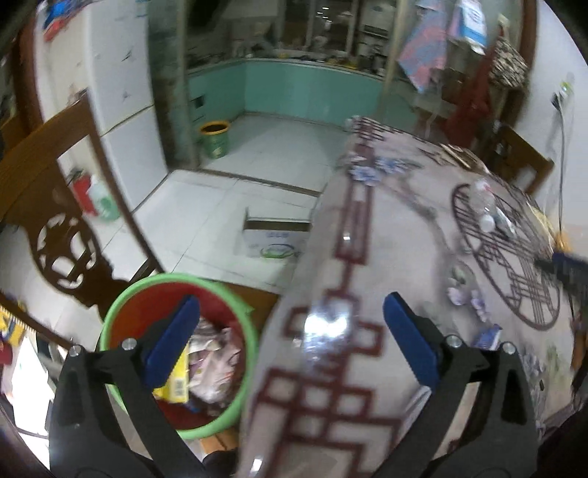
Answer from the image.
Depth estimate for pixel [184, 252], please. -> About 1138 mm.
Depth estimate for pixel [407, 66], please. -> About 755 mm.
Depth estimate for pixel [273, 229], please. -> About 1031 mm.
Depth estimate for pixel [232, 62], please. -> About 1820 mm.
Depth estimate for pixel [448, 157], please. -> About 567 mm.
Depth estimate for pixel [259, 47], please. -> About 2260 mm.
